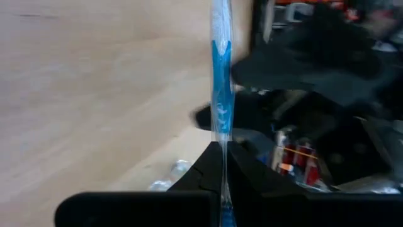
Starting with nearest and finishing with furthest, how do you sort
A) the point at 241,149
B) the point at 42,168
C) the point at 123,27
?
the point at 241,149 → the point at 42,168 → the point at 123,27

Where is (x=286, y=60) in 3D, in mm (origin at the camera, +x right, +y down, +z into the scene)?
(46, -30, 111)

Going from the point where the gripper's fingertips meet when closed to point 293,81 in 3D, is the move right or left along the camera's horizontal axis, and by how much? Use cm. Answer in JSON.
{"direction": "right", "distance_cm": 3.8}

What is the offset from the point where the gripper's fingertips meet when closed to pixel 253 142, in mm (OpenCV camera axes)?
(32, 5, 60)

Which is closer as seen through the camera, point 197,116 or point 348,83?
point 348,83

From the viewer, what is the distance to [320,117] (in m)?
0.155

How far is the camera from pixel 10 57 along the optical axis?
129 mm

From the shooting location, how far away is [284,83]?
0.108m

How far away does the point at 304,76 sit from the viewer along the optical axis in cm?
10.8

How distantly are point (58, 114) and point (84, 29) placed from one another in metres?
0.072

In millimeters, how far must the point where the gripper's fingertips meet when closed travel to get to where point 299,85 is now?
55

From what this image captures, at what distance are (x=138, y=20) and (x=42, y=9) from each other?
86 mm

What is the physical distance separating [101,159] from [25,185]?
62mm

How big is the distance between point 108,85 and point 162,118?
9.4 centimetres

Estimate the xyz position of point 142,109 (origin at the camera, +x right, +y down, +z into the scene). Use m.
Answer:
(-0.071, -0.006, 0.238)

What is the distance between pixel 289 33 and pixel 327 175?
10.9 centimetres

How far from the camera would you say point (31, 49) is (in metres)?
0.137

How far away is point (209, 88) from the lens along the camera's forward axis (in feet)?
1.217

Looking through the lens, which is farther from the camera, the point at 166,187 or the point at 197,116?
the point at 166,187

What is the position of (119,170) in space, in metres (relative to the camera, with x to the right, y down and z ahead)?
(-0.094, 0.064, 0.229)

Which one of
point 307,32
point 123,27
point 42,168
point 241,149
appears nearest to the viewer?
point 241,149

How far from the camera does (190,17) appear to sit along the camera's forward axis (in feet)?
0.906

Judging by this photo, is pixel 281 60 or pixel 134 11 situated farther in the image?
pixel 134 11

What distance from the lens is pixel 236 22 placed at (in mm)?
408

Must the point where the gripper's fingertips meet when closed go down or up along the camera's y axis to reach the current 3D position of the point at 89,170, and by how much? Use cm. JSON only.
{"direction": "down", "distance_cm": 3.6}

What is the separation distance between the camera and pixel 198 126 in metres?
0.135

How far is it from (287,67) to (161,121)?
19.6cm
